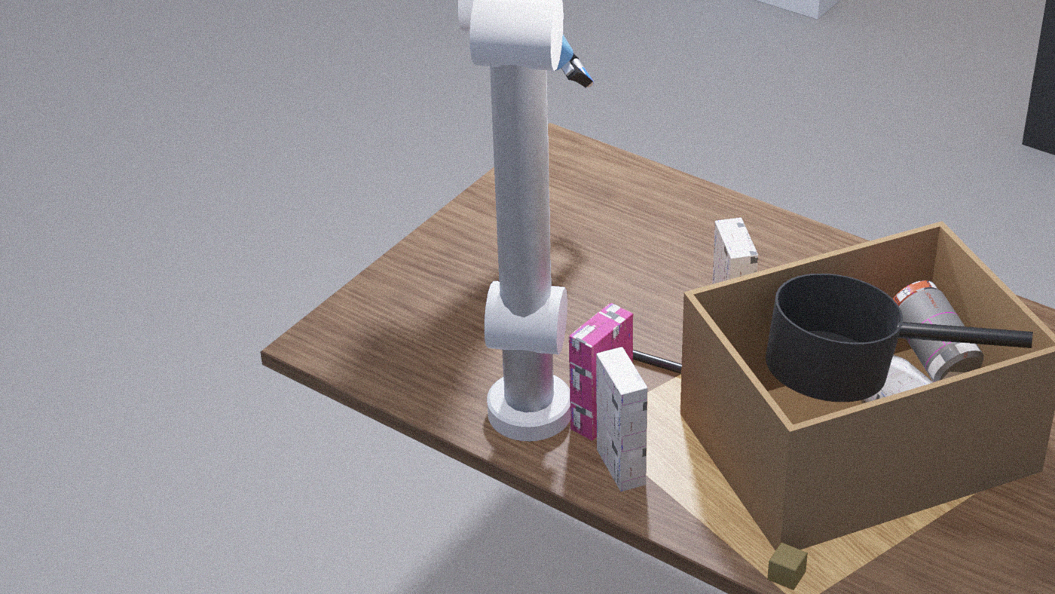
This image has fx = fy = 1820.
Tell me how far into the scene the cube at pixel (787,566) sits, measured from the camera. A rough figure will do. approximately 229 centimetres
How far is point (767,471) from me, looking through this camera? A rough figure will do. approximately 232 centimetres
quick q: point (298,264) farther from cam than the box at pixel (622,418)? yes
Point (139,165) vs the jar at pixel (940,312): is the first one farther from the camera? yes
